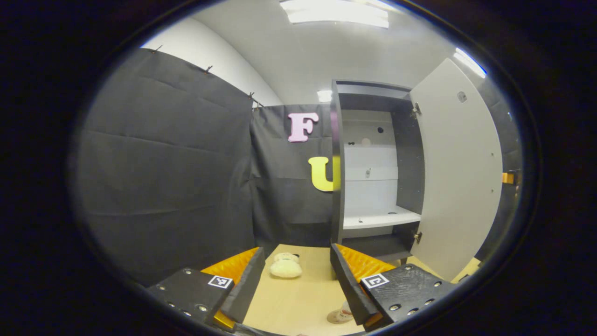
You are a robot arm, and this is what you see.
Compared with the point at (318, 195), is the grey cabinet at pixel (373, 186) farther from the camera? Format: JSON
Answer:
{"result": false}
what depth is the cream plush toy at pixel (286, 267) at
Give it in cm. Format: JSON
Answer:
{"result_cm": 51.3}
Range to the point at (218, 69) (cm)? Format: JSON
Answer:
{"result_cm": 113.7}
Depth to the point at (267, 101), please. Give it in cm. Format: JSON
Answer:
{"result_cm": 239.4}
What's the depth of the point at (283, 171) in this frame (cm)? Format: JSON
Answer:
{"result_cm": 117.4}
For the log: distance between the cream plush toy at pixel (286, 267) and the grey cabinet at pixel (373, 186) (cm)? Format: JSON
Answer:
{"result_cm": 62.2}
